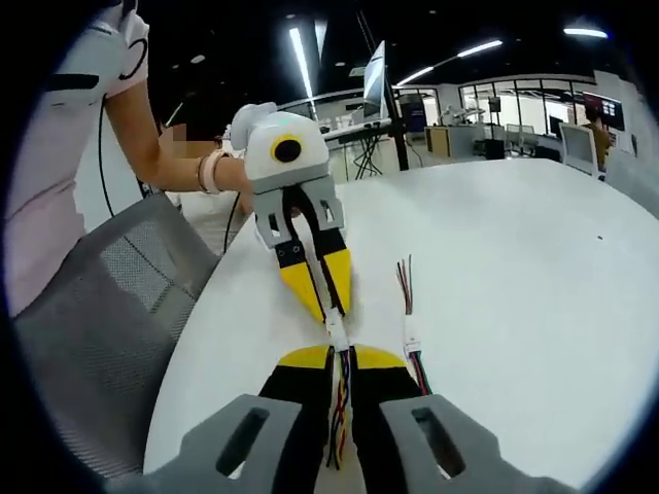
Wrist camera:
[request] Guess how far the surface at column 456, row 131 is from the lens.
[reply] 376 centimetres
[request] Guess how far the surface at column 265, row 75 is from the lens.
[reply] 317 centimetres
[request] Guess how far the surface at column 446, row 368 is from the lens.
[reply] 12 centimetres
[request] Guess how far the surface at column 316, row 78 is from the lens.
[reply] 394 centimetres
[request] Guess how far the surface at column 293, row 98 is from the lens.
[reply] 459 centimetres
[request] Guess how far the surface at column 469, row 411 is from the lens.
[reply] 9 centimetres
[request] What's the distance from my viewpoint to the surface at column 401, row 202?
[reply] 38 centimetres
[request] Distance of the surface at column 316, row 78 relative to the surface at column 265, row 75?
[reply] 135 centimetres
